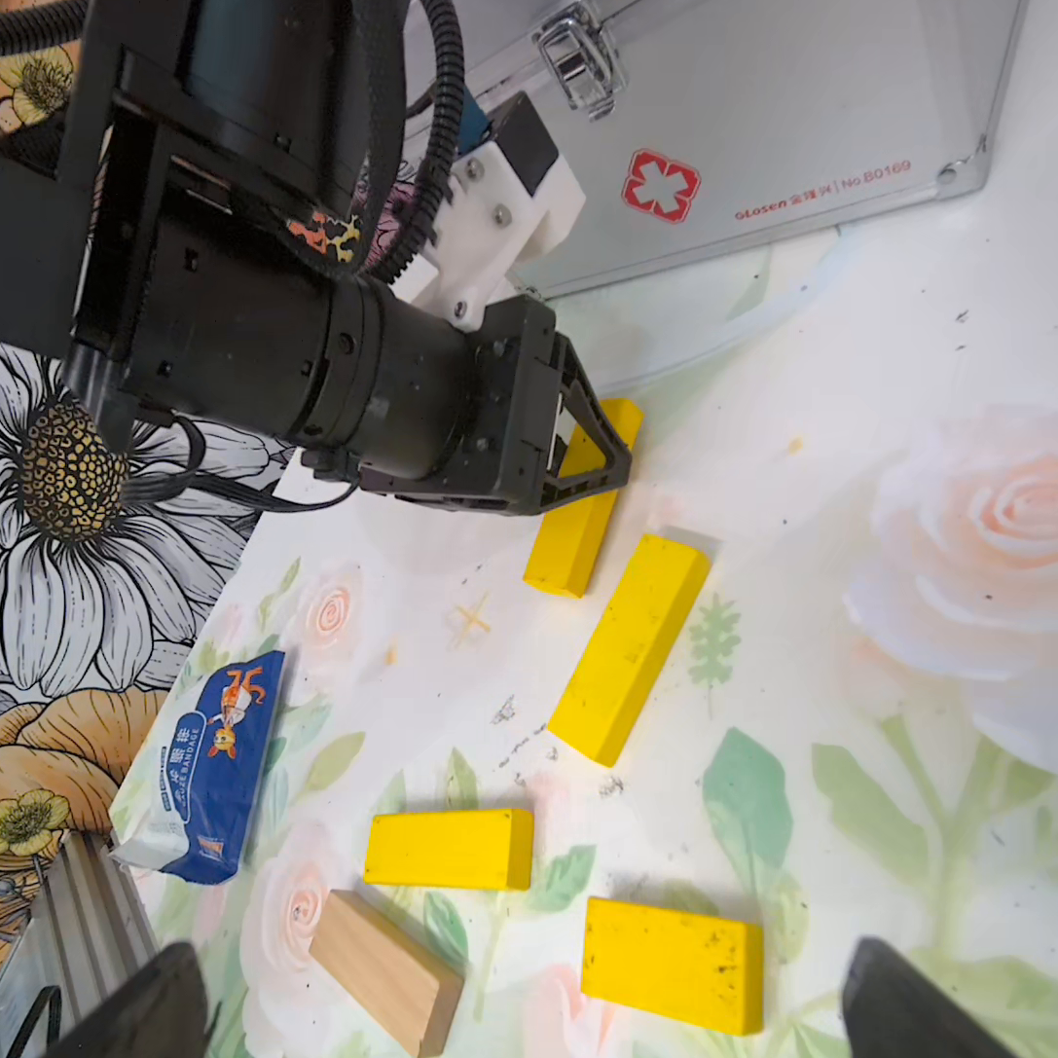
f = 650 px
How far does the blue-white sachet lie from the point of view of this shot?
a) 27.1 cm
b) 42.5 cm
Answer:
b
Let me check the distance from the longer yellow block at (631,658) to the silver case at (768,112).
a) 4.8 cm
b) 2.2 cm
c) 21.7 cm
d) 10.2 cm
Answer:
c
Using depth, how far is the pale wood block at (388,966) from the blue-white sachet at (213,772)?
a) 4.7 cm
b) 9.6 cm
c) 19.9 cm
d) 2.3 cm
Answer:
c
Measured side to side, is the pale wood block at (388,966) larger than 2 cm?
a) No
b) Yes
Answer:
b
